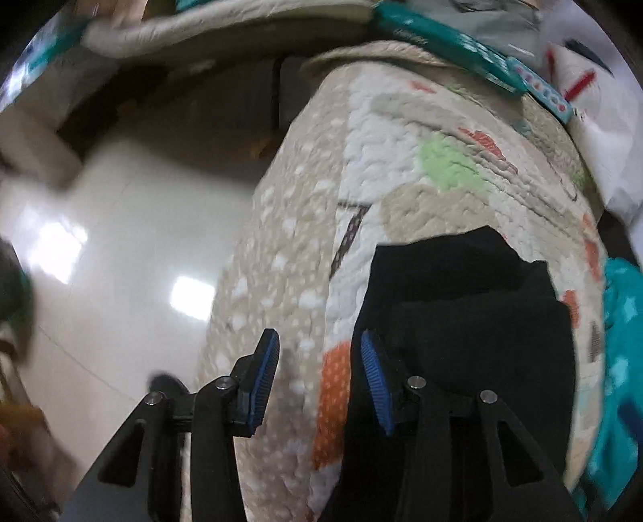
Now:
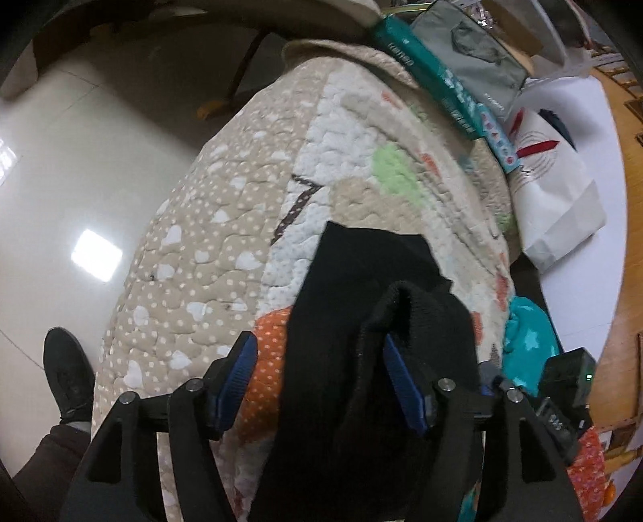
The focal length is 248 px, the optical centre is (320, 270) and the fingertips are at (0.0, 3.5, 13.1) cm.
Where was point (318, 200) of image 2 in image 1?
[369, 220]
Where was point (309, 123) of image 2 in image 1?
[344, 142]
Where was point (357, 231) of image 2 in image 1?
[409, 246]
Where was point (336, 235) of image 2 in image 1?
[386, 258]
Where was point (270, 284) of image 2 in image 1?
[334, 318]
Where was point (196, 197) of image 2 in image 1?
[255, 246]
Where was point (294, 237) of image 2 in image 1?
[352, 265]
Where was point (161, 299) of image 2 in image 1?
[238, 345]
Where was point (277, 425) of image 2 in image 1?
[345, 448]
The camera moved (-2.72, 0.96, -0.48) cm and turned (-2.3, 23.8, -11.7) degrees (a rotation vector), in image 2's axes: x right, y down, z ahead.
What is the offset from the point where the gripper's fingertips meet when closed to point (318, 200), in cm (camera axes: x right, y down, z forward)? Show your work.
Same point in image 1: (369, 220)
Lens distortion: small
Corrected for the turn = (369, 220) rotated by (2.3, -23.8, 11.7) degrees = (276, 210)
Shift in x = 276 - 318 = -42 px
Pixels from centre = 276 - 320 = -44 px
Depth = (focal length × move right - pixels from centre × move ahead) / shift = (248 × (-2.72) - (-44) × (-0.48)) / (-42) = (-674.56 - 21.12) / (-42) = -695.68 / (-42) = 16.6 cm
Right of the camera = (x - centre x) × depth / focal length = (318 - 320) × 16.6 / 248 = -0.1 cm
Down from the camera = (y - centre y) × depth / focal length = (200 - 270) × 16.6 / 248 = -4.7 cm
Offset = (right, down, depth) - fingertips = (-0.1, -4.7, 16.6) - (0.0, 3.5, 13.1) = (-0.1, -8.2, 3.5) cm
Between the fingers? no
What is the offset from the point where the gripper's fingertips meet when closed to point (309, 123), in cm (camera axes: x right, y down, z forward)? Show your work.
Same point in image 1: (344, 142)
Lens distortion: too large to triangulate
Depth ≈ 20.1 cm
Right of the camera ≈ -1.0 cm
Down from the camera ≈ -13.7 cm
Offset = (right, down, depth) - fingertips = (-1.0, -13.7, 20.1) - (0.0, 3.5, 13.1) = (-1.0, -17.2, 7.0) cm
Between the fingers? no
